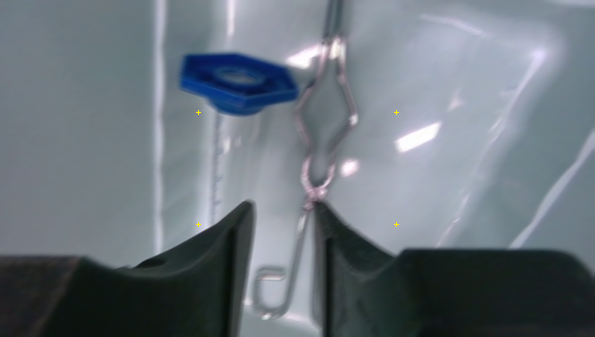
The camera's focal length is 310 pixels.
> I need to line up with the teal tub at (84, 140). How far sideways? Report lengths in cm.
About 7.3 cm to the left.
